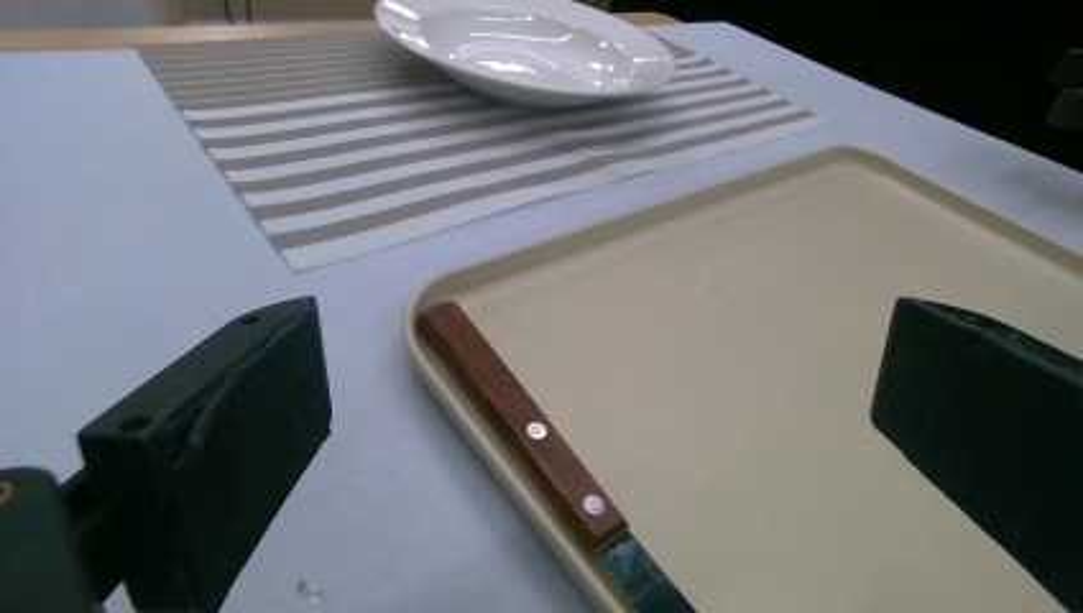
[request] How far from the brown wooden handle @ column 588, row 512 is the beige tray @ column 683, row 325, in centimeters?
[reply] 10.9 cm.
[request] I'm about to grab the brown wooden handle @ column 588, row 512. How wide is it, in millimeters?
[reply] 14 mm.
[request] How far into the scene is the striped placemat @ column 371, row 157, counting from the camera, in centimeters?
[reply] 29.4 cm.
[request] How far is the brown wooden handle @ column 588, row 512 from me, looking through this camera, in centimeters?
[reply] 15.0 cm.
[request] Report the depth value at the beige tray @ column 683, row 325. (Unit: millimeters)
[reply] 236 mm.
